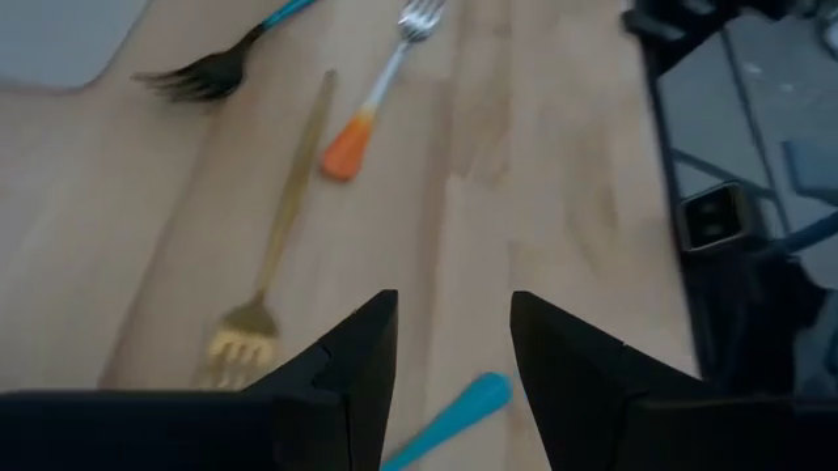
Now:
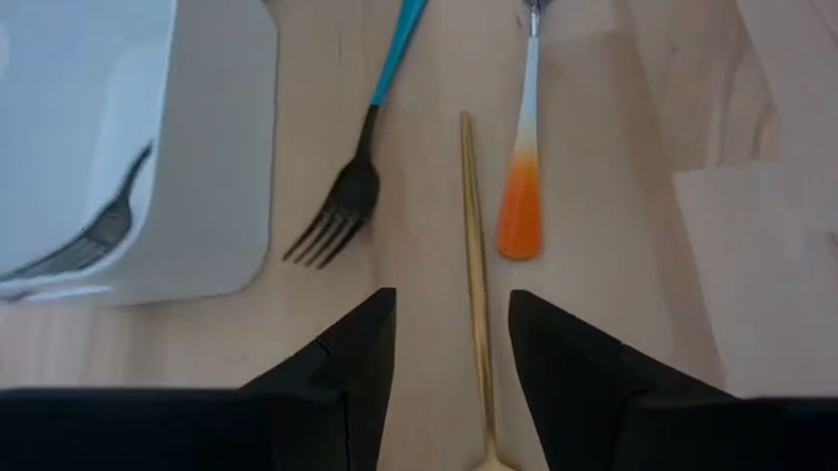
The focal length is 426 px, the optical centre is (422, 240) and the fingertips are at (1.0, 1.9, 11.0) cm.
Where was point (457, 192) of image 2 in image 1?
[305, 116]
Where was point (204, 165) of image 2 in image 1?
out of view
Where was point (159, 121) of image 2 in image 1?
out of view
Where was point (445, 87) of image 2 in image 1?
[326, 47]
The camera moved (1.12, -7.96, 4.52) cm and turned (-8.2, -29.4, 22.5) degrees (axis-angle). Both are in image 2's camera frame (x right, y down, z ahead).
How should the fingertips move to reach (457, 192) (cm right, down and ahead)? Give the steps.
Match in image 1: (305, 116)
Lens distortion: small
Corrected for the turn = (305, 116) rotated by (8.2, 29.4, -22.5) degrees = (471, 65)
Disparity in y = 65 - 192 = -127 px
Pixels from centre = 65 - 240 = -175 px
Depth = (focal length * move down - pixels from centre * move ahead) / disparity = (426 * (-7.96) - (-175) * 4.52) / (-127) = (-3390.96 - (-791)) / (-127) = -2599.96 / (-127) = 20.5 cm
Right of the camera = (x - centre x) * depth / focal length = (457 - 422) * 20.5 / 426 = 1.7 cm
Down from the camera = (y - centre y) * depth / focal length = (192 - 240) * 20.5 / 426 = -2.3 cm
From the fingertips = (right, down, depth) - fingertips = (1.7, -2.3, 20.5) - (1.0, 1.9, 11.0) = (0.7, -4.2, 9.5) cm
Between the fingers? no
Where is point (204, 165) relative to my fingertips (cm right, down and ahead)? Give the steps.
Match in image 1: out of view, so can't triangulate
Estimated depth: about 17.4 cm
Right of the camera = (x - centre x) * depth / focal length = (204 - 422) * 17.4 / 426 = -8.9 cm
Down from the camera = (y - centre y) * depth / focal length = (165 - 240) * 17.4 / 426 = -3.1 cm
From the fingertips = (right, down, depth) - fingertips = (-8.9, -3.1, 17.4) - (1.0, 1.9, 11.0) = (-9.9, -5.0, 6.4) cm
Between the fingers? no
